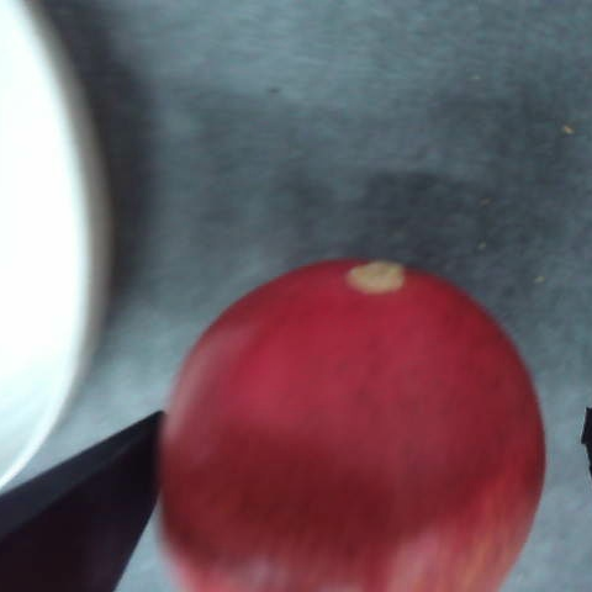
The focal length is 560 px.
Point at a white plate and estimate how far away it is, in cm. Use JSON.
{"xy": [22, 273], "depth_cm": 17.7}
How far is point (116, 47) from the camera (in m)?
0.16
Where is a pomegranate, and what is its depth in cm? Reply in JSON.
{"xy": [349, 432], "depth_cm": 8.5}
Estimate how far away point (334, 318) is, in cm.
9.7
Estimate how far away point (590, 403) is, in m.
0.14
